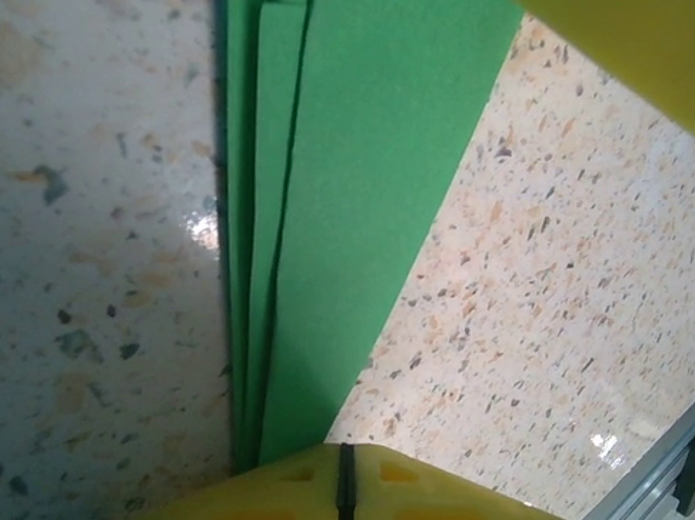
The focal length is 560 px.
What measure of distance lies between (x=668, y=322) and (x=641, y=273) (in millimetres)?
46

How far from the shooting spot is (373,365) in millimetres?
94

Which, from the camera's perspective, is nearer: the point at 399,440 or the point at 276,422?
the point at 276,422

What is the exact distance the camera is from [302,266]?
72 mm

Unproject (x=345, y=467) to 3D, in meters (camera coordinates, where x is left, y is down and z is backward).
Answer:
(0.000, 0.029, -0.078)

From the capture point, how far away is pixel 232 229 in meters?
0.07

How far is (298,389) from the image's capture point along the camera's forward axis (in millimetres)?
80

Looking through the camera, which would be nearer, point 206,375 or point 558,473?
point 206,375

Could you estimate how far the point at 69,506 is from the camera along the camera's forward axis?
0.07 meters

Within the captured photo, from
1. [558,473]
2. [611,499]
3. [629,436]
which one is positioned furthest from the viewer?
[611,499]

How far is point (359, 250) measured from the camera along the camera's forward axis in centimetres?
7.7

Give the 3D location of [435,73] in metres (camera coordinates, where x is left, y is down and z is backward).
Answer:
(-0.011, -0.024, -0.073)

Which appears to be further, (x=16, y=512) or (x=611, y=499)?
(x=611, y=499)

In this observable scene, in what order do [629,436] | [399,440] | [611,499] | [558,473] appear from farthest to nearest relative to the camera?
1. [611,499]
2. [629,436]
3. [558,473]
4. [399,440]

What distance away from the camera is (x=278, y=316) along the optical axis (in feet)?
0.24

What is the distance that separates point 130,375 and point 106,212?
0.02 meters

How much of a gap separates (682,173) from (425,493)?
0.389 feet

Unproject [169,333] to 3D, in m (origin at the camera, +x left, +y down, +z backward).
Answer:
(0.021, 0.009, -0.066)

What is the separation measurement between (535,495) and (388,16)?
0.514ft

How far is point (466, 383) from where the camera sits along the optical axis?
0.12m

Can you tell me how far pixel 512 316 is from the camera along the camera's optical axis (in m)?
0.12

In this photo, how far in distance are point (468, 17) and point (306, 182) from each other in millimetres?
31
